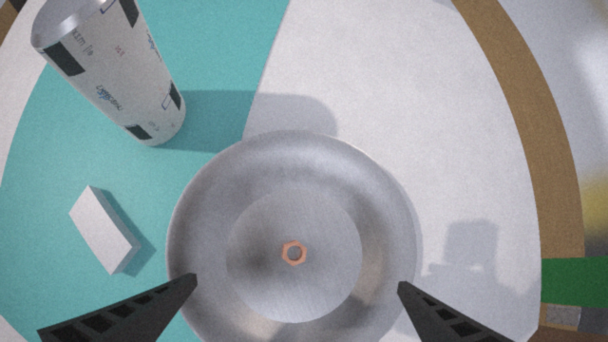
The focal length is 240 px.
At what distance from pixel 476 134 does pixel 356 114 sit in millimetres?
165

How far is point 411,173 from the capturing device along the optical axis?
207 millimetres

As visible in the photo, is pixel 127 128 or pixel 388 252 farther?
pixel 388 252

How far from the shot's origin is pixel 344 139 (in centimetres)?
20.1

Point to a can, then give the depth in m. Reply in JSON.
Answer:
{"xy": [111, 64], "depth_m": 0.076}

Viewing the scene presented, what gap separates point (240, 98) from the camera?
19.1 centimetres

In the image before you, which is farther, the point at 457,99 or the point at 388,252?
the point at 457,99

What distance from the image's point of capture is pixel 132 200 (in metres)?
0.155

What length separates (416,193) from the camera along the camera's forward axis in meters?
0.203

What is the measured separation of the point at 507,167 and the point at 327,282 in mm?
281

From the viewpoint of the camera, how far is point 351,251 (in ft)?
0.573

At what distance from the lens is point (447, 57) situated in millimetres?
261

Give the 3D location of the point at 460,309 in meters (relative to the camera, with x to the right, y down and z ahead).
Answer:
(0.164, 0.145, 0.186)

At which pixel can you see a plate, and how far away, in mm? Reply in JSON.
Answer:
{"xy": [277, 210], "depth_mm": 172}

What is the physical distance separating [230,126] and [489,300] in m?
0.336

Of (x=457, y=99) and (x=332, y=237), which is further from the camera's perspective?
(x=457, y=99)

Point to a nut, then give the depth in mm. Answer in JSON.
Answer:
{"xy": [296, 259], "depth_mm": 161}

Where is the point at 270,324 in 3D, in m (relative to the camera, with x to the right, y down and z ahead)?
(-0.025, 0.112, 0.150)

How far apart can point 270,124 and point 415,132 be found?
140 millimetres

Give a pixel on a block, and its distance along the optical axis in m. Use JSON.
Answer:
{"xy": [104, 230], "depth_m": 0.131}

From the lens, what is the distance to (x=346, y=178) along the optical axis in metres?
0.178
